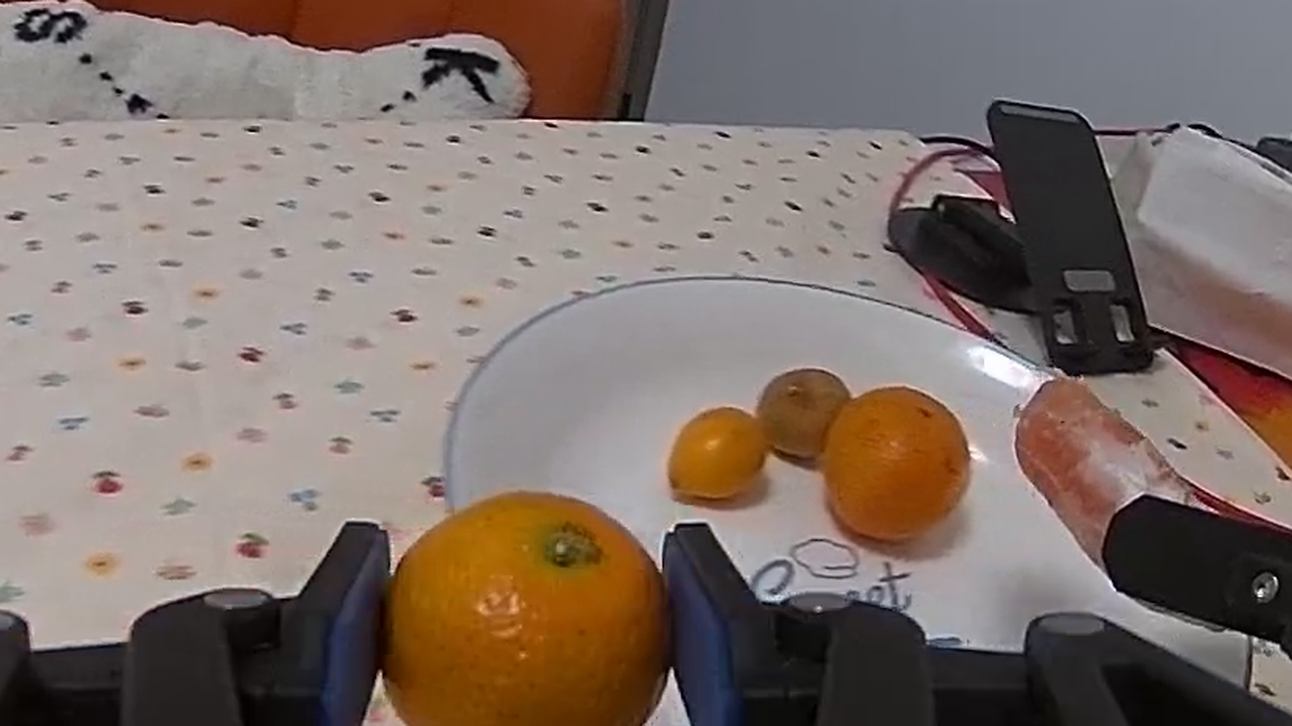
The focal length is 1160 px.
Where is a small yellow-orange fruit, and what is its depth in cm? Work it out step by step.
Location: (719, 453)
Opposite edges: (671, 448), (764, 466)
Size in pixels = sqrt((764 - 671)^2 + (466 - 448)^2) = 95 px
True size: about 2.5 cm
Distance = focal length * true size / size in pixels = 1160 * 2.5 / 95 = 30.5 cm
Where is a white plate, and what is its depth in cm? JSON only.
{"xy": [591, 342], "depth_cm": 31.9}
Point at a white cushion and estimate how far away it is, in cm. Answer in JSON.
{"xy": [170, 80], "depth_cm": 70.4}
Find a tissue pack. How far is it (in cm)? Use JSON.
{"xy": [1258, 249], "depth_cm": 42.2}
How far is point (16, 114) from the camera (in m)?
0.674
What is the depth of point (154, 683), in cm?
8.7
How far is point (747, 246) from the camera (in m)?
0.459
